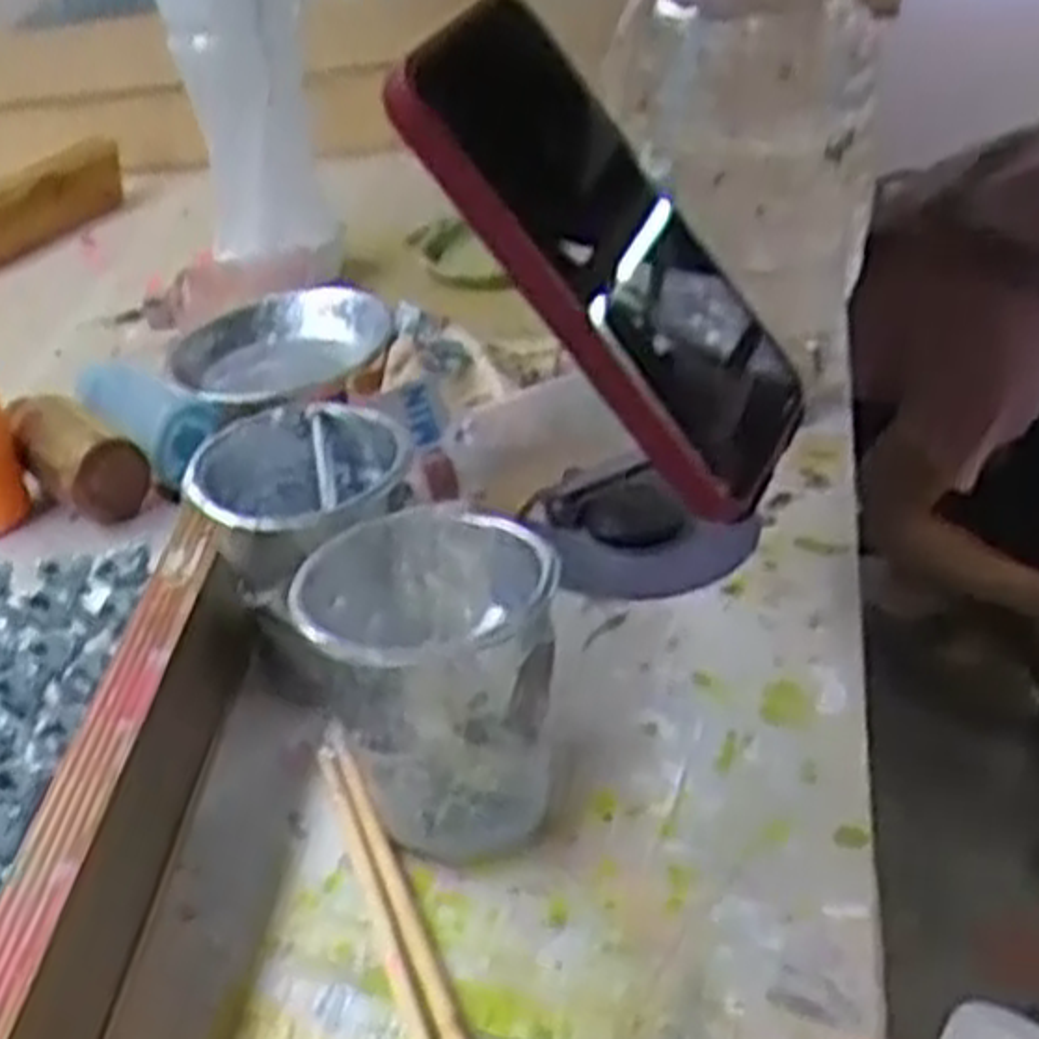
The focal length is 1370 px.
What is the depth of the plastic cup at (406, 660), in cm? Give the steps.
Opposite edges: (446, 503), (446, 862)
Actual size ~ 9.5 cm
Apparent size = 862 - 503 = 359 px
Distance = focal length * actual size / apparent size = 1370 * 9.5 / 359 = 36.3 cm
